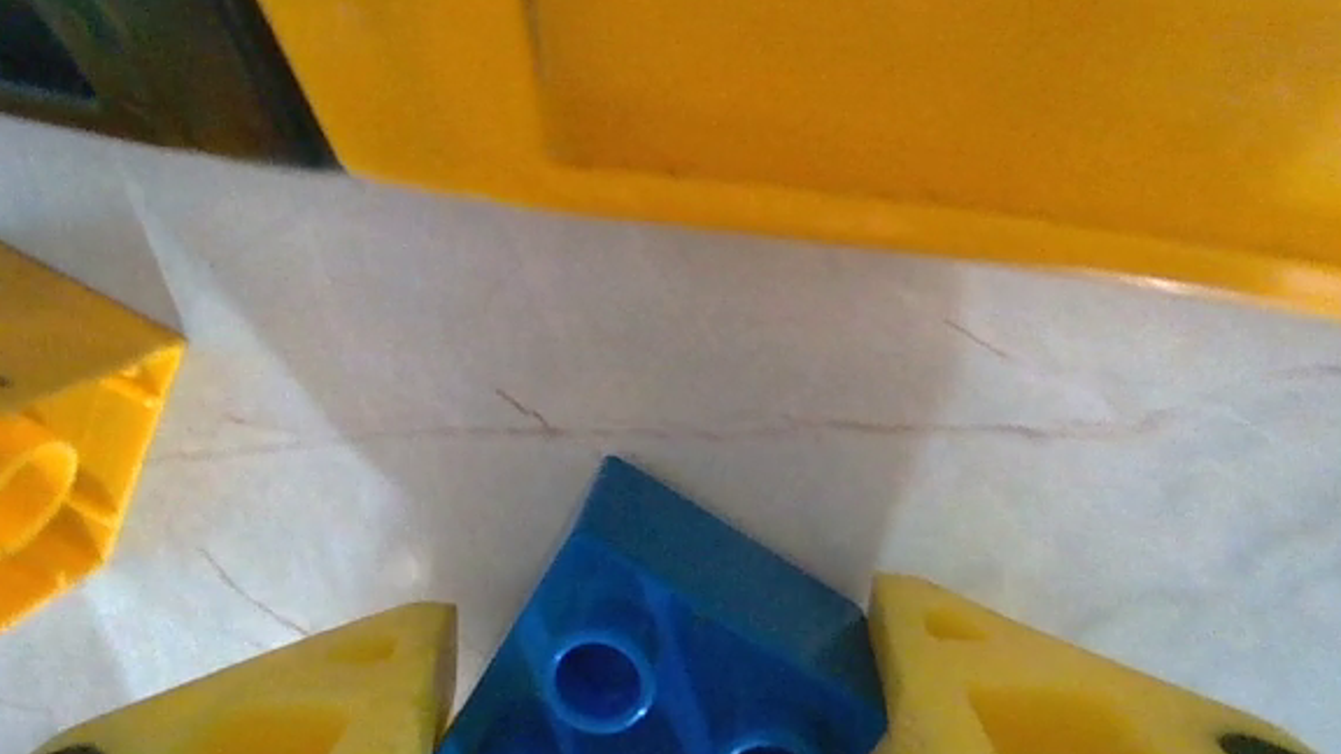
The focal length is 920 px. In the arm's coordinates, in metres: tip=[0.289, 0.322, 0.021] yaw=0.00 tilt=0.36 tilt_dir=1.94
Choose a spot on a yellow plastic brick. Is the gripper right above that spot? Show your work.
Yellow plastic brick: at (31, 378)
Spot straight below the gripper: (648, 643)
Gap right in the picture ≈ -0.055 m
Gap up in the picture ≈ 0.030 m
Picture right, in the arm's axes = (cos(yaw), sin(yaw)) = (cos(0.00), sin(0.00)) = (1.000, 0.000)
Picture up, in the arm's axes = (-sin(yaw), cos(yaw)) = (0.000, 1.000)
Move = gap right × picture right + gap up × picture up = -0.055 × (1.000, 0.000) + 0.030 × (0.000, 1.000) = (-0.055, 0.030) m
New position = tip + move = (0.289, 0.322) + (-0.055, 0.030) = (0.234, 0.352) m
Distance to move = √((-0.055)² + 0.030²) = 0.063 m
Lined up (within 0.02 m)? 0.063 ≥ 0.02, so no
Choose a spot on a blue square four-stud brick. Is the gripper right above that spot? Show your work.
Blue square four-stud brick: at (678, 701)
Spot straight below the gripper: (648, 643)
Gap right in the picture ≈ 0.004 m
Gap up in the picture ≈ 0.003 m
Picture right, in the arm's axes = (cos(yaw), sin(yaw)) = (cos(0.00), sin(0.00)) = (1.000, 0.000)
Picture up, in the arm's axes = (-sin(yaw), cos(yaw)) = (0.000, 1.000)
Move = gap right × picture right + gap up × picture up = 0.004 × (1.000, 0.000) + 0.003 × (0.000, 1.000) = (0.004, 0.003) m
New position = tip + move = (0.289, 0.322) + (0.004, 0.003) = (0.293, 0.325) m
Distance to move = √(0.004² + 0.003²) = 0.005 m
Lined up (within 0.02 m)? 0.005 < 0.02, so yes
